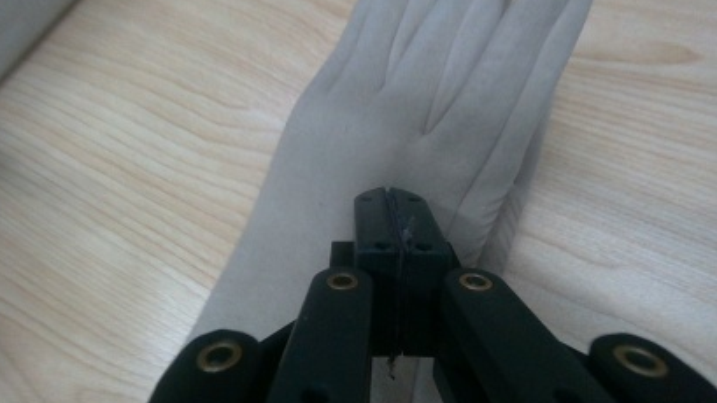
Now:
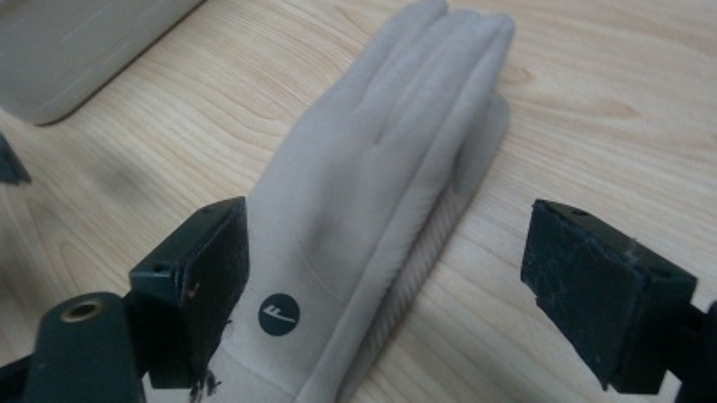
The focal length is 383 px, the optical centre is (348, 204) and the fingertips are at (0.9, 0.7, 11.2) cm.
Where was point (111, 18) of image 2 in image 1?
out of view
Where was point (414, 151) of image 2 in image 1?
[482, 143]
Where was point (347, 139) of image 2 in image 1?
[381, 130]
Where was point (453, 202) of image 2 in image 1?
[515, 196]
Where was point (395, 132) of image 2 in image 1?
[450, 117]
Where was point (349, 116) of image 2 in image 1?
[377, 99]
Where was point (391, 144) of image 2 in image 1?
[448, 134]
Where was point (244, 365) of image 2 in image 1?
out of view
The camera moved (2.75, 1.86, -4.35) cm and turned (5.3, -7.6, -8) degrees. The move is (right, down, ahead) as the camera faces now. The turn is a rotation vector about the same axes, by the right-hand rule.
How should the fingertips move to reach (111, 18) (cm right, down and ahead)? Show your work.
Same point in image 1: out of view, so can't triangulate
Depth ≈ 25.5 cm
Right of the camera ≈ -16.0 cm
Down from the camera ≈ -12.6 cm
From the fingertips = (right, down, depth) - fingertips = (-16.0, -12.6, 25.5) - (0.9, 0.7, 11.2) = (-16.9, -13.3, 14.3) cm
Would closing now pinch that exact spot? no
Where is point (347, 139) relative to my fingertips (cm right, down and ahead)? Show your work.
Same point in image 1: (381, 130)
Lens distortion: small
With the camera's turn undone = (381, 130) rotated by (-5.3, 7.6, 8) degrees = (440, 174)
Disparity in x = 440 - 347 = 93 px
Pixels from centre = 440 - 348 = 92 px
Depth = (focal length * move right - pixels from centre * move ahead) / disparity = (383 * 2.75 - 92 * (-4.35)) / 93 = (1053.25 - (-400.2)) / 93 = 1453.45 / 93 = 15.6 cm
Right of the camera = (x - centre x) * depth / focal length = (347 - 348) * 15.6 / 383 = 0.0 cm
Down from the camera = (y - centre y) * depth / focal length = (139 - 204) * 15.6 / 383 = -2.6 cm
From the fingertips = (right, down, depth) - fingertips = (0.0, -2.6, 15.6) - (0.9, 0.7, 11.2) = (-0.9, -3.3, 4.4) cm
Would closing now pinch that exact spot? no
